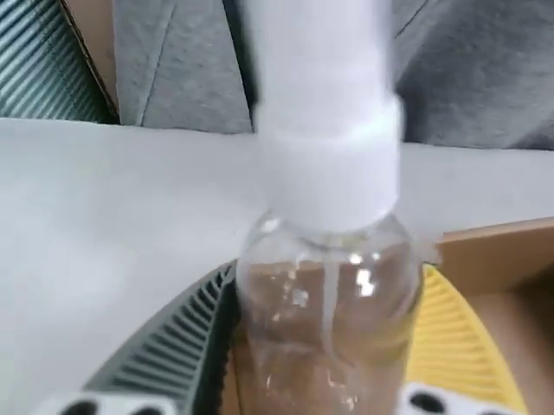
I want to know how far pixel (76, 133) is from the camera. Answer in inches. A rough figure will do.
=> 11 inches, roughly.
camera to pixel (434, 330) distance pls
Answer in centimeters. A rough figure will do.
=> It's roughly 10 centimeters from the lens.
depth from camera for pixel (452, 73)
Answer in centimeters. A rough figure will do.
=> About 27 centimeters from the camera.
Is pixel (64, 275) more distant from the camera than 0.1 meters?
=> Yes.
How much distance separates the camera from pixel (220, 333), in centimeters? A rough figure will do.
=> 11 centimeters from the camera.
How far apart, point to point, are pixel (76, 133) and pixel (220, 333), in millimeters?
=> Straight line: 232 millimeters.
